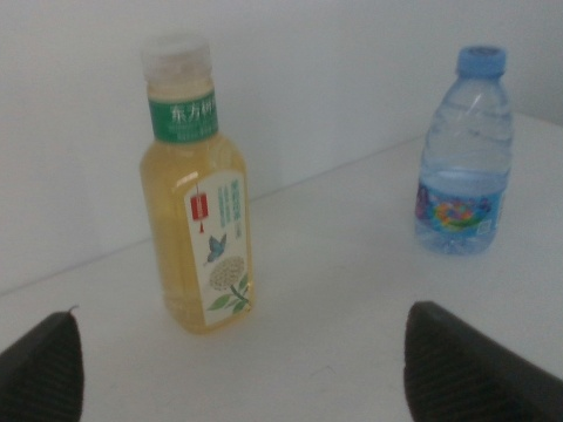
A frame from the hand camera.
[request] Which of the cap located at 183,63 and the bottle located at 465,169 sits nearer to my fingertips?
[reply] The cap
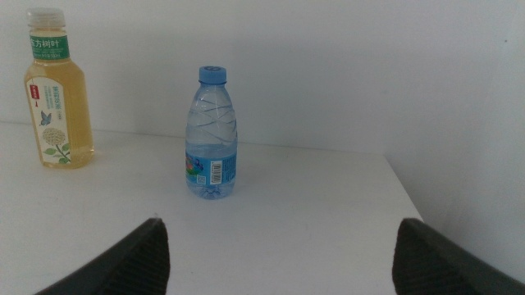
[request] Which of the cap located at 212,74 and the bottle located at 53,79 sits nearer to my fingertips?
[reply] The cap
